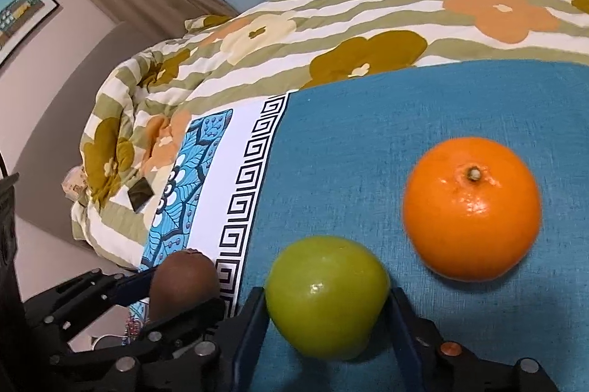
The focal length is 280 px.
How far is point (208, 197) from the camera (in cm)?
20.9
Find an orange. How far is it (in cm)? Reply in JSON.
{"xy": [472, 208], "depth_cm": 8.4}
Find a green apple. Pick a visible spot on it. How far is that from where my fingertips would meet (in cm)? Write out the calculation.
Where the fingertips would meet: at (327, 301), depth ≈ 12.9 cm
Green apple: at (325, 290), depth ≈ 9.5 cm
Forward = object depth − fingertip depth = 9.5 − 12.9 = -3.4 cm
Right of the fingertips ≈ -0.1 cm
Down from the fingertips ≈ -1.4 cm
Distance = √(forward² + right² + down²) = √((-3.4)² + (-0.1)² + (-1.4)²) = 3.7 cm
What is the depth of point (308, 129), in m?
0.196
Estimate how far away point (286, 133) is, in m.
0.202
